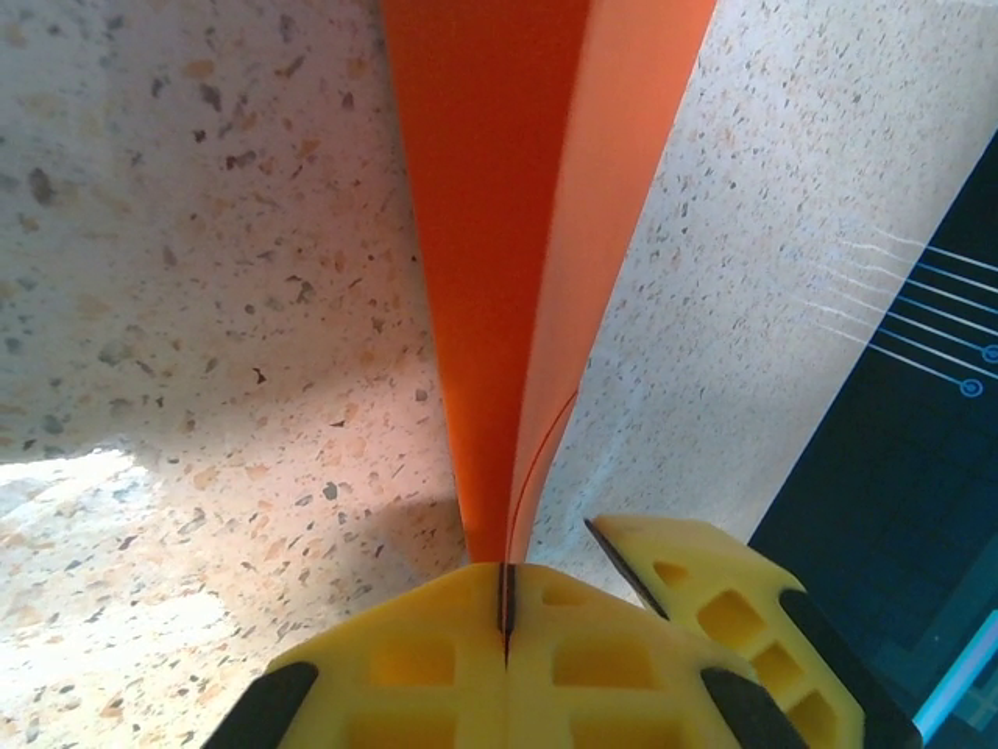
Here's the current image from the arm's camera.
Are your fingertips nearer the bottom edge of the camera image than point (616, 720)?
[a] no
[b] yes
a
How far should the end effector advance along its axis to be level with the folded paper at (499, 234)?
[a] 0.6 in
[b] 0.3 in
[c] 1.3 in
c
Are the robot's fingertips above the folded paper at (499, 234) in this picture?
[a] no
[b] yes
a
